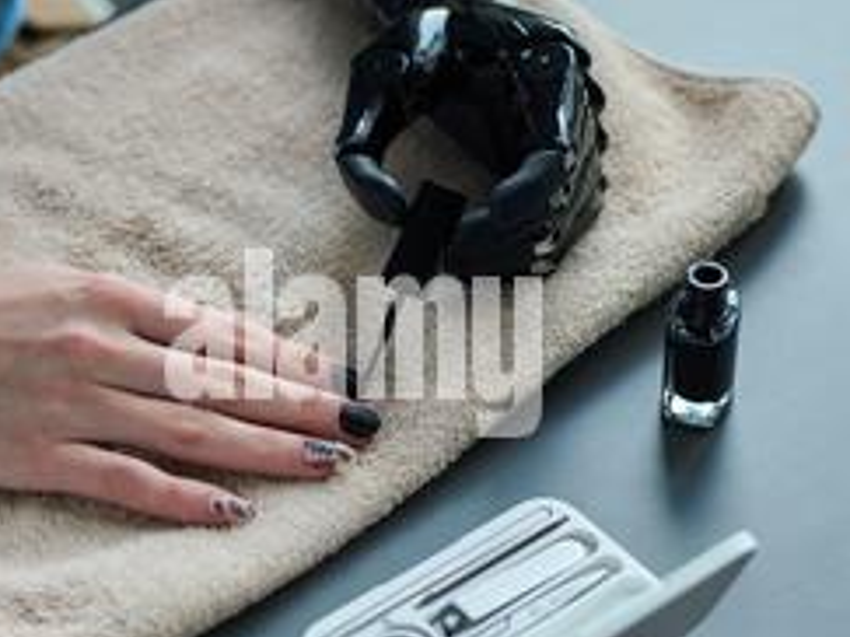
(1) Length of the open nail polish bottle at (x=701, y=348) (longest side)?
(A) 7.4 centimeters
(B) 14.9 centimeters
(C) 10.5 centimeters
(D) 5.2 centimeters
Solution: (D)
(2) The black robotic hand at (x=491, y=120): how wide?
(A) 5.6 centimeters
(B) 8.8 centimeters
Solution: (B)
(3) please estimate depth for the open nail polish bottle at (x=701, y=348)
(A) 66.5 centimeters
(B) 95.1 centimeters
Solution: (B)
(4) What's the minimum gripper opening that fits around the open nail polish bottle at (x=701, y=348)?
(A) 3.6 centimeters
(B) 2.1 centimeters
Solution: (B)
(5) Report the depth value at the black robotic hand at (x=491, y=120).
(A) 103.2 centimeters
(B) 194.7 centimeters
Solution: (A)
